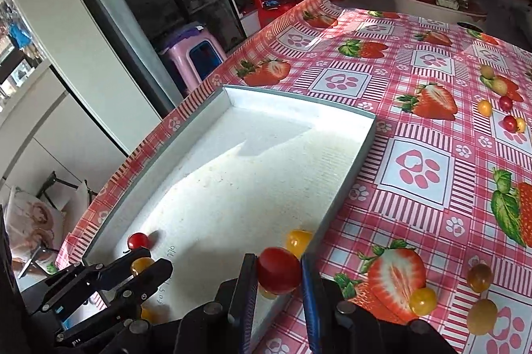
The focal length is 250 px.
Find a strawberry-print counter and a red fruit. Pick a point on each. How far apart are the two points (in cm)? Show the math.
Strawberry-print counter: pixel (424, 166), depth ≈ 20.7 cm
Red fruit: pixel (279, 271), depth ≈ 11.1 cm
Difference across the image ≈ 15.6 cm
Depth difference = 20.7 − 11.1 = 9.6 cm
Distance = √(difference across the image² + depth difference²) = √(15.6² + 9.6²) = 18.3 cm
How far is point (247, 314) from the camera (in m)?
0.078
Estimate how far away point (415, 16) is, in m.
0.400
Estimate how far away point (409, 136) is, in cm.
22.9
